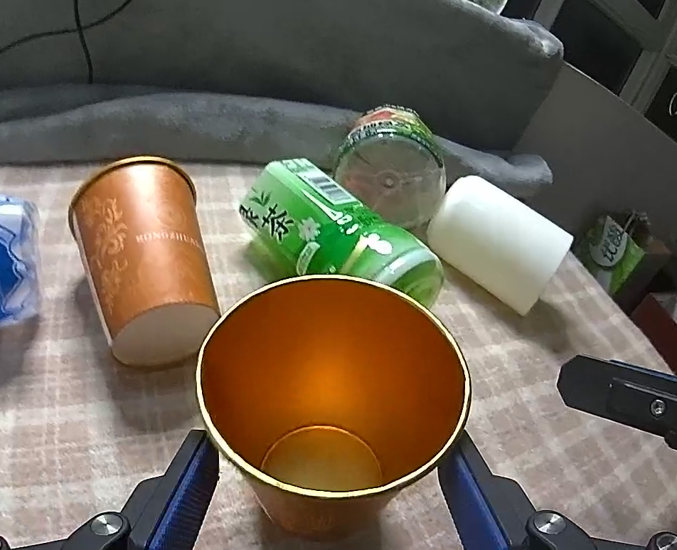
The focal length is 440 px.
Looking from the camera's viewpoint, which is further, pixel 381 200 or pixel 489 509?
pixel 381 200

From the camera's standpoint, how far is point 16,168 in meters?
0.270

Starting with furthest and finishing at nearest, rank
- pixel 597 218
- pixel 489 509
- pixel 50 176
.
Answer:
1. pixel 597 218
2. pixel 50 176
3. pixel 489 509

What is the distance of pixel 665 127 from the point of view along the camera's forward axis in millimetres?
2504

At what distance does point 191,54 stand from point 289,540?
35.3 centimetres

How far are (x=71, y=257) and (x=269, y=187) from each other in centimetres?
12.7

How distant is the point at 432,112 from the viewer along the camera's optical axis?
44.9cm

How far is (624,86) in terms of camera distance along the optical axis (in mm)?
1498

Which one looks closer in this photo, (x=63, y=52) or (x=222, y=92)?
(x=63, y=52)

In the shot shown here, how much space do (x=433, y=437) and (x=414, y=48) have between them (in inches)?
15.14

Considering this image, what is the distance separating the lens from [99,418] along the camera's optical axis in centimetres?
16.2

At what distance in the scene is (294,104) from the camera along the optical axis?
1.193ft

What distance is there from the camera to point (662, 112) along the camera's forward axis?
8.226 feet

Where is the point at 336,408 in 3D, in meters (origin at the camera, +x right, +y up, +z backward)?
(-0.001, -0.051, -0.162)

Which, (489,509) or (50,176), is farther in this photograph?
(50,176)

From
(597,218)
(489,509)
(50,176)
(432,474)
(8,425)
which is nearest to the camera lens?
(489,509)

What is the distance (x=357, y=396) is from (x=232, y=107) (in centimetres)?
27.5

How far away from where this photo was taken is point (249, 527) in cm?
14.9

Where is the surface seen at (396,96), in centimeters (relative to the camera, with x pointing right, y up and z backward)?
(5.9, 18.4, -42.1)

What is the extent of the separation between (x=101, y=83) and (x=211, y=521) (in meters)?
0.338

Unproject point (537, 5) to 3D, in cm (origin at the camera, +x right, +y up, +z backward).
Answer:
(66.4, 93.0, -116.6)

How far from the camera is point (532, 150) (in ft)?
1.748

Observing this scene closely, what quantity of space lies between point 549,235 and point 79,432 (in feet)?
0.998
